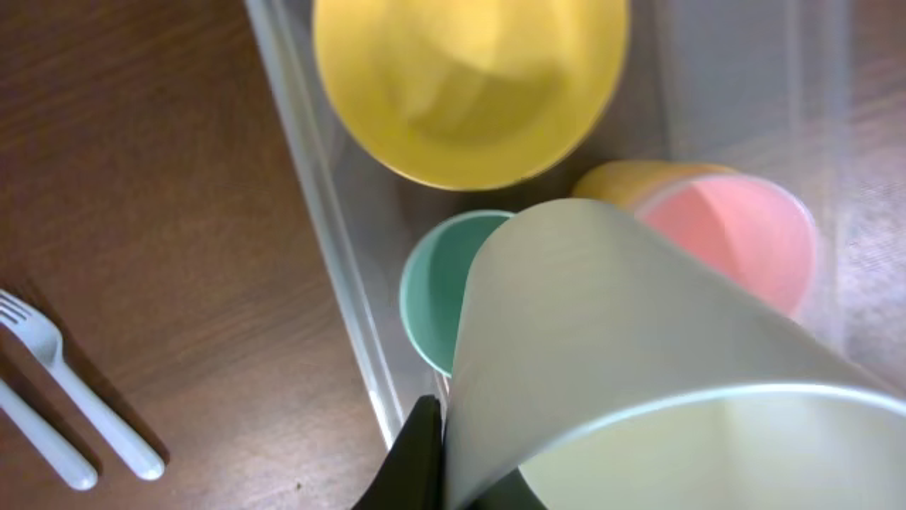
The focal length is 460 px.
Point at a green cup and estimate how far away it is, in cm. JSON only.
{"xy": [435, 271], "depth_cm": 20.0}
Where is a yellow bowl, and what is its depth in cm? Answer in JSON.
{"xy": [470, 82], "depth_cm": 22.7}
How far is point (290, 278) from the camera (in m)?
0.285
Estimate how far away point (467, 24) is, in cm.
22.0
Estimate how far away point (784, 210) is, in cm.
16.5
